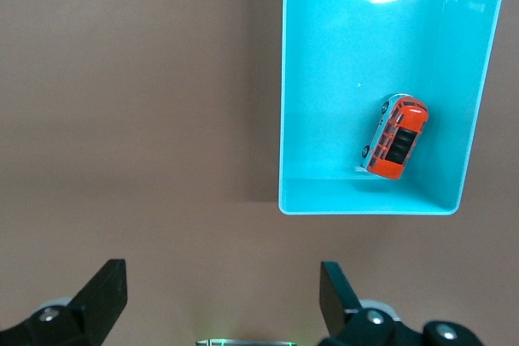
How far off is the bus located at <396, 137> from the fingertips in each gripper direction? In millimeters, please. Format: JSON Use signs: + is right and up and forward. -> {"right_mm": 221, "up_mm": 39, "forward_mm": 301}
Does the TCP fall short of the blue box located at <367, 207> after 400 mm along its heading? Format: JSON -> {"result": false}
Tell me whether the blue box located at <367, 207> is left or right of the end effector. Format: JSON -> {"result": "right"}
